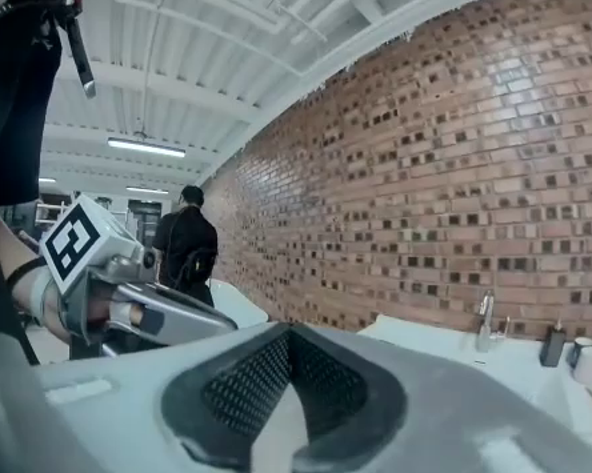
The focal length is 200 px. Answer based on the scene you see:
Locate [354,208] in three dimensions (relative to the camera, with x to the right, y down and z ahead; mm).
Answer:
(344, -164, 1157)

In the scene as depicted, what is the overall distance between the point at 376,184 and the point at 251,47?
136.4 cm

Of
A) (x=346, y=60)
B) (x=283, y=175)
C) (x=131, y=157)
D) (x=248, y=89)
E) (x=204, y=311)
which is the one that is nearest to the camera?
(x=204, y=311)

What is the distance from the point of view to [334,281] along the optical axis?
4.118 ft

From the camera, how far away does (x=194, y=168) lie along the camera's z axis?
4439mm

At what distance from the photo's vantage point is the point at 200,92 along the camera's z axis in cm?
186.7

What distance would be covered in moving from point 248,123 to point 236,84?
0.67 meters

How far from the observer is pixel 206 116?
8.117ft

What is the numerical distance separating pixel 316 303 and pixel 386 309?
1.687 feet

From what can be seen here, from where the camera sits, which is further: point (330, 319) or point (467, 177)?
point (330, 319)

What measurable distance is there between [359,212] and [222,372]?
3.767 feet

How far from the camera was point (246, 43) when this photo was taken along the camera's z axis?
107.7cm

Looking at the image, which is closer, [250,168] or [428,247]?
[428,247]

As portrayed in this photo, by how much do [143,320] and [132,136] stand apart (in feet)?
13.58

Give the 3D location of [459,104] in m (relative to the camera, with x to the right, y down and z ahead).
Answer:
(0.768, -0.599, 0.670)

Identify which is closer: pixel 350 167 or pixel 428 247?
pixel 428 247

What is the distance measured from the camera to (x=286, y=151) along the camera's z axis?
1718 millimetres

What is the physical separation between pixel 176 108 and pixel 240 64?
124.5 centimetres

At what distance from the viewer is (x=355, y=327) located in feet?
3.65

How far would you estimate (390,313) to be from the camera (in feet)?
3.14

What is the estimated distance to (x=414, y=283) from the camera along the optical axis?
0.87m

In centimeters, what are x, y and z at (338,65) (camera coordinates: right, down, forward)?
(33.3, -131.3, 123.3)

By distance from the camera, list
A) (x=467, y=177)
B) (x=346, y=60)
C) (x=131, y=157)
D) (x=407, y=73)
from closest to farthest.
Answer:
1. (x=467, y=177)
2. (x=407, y=73)
3. (x=346, y=60)
4. (x=131, y=157)
